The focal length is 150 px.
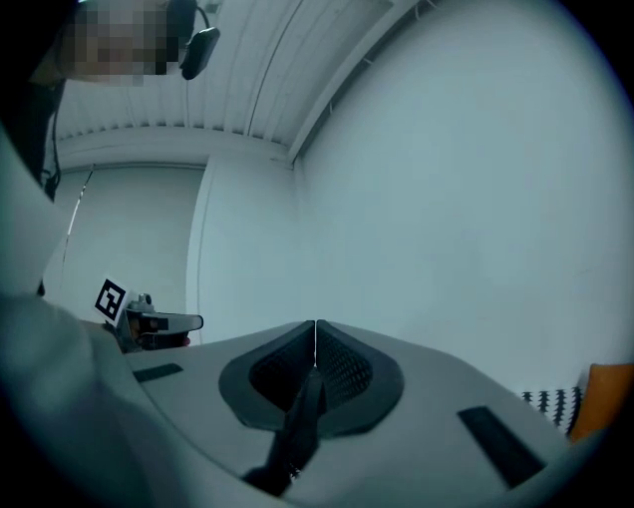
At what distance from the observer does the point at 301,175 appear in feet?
4.758

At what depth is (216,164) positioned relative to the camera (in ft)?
3.691

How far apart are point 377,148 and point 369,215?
375 millimetres

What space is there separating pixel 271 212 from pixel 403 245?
1120 mm

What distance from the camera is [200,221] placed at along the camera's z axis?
1.003 m

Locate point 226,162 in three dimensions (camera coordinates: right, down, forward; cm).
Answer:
(-85.8, -86.6, 117.5)

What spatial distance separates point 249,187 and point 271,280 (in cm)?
87.1

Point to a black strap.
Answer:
[296,437]

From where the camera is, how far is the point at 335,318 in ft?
3.252

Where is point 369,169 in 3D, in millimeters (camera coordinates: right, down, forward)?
(289, -469, 743)

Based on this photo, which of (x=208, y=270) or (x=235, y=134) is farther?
(x=235, y=134)

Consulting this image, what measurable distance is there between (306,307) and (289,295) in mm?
184

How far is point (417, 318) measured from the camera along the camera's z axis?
527 millimetres

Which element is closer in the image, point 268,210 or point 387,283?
point 387,283

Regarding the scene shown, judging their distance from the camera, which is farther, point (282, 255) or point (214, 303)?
point (282, 255)

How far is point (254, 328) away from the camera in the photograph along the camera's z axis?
105.6cm

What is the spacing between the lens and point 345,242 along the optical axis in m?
0.930

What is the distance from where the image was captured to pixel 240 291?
3.498ft
